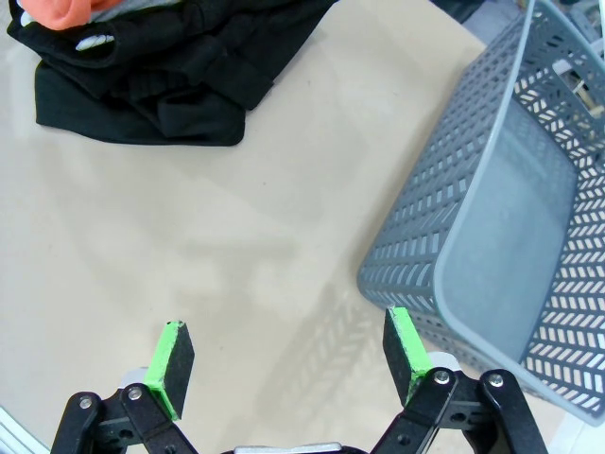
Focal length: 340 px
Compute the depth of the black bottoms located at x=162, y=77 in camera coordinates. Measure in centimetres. Roughly 19.8 cm from the viewpoint.
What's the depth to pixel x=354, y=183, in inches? Approximately 10.6 in.
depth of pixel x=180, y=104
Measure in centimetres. Maybe 21.2 cm.
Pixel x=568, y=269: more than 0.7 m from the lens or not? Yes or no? no
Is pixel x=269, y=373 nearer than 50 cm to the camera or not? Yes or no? yes
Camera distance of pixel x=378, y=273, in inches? About 8.8 in from the camera.
